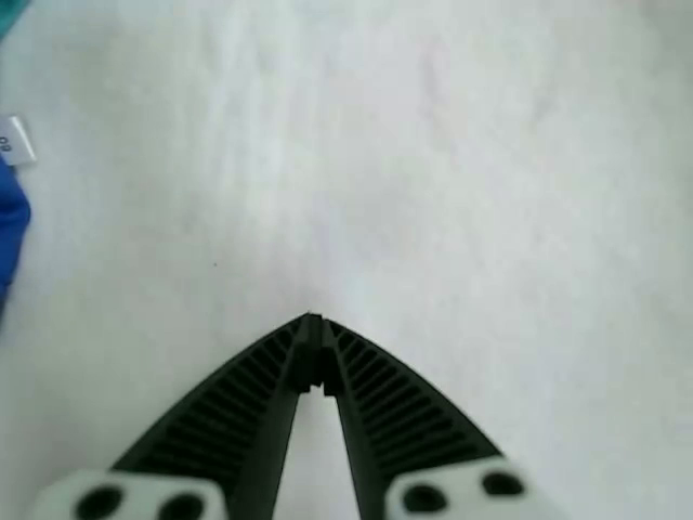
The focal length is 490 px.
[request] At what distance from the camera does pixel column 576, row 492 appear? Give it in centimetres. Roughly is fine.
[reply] Somewhere near 13 centimetres.
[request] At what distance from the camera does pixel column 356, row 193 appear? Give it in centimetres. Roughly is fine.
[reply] Somewhere near 14 centimetres.
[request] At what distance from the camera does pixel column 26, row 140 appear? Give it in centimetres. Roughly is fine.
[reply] Somewhere near 15 centimetres.
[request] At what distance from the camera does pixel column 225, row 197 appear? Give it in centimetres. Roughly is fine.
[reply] Somewhere near 14 centimetres.
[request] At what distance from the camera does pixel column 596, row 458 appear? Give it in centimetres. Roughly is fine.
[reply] Somewhere near 13 centimetres.
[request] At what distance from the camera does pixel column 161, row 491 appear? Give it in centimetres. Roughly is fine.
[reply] Somewhere near 7 centimetres.
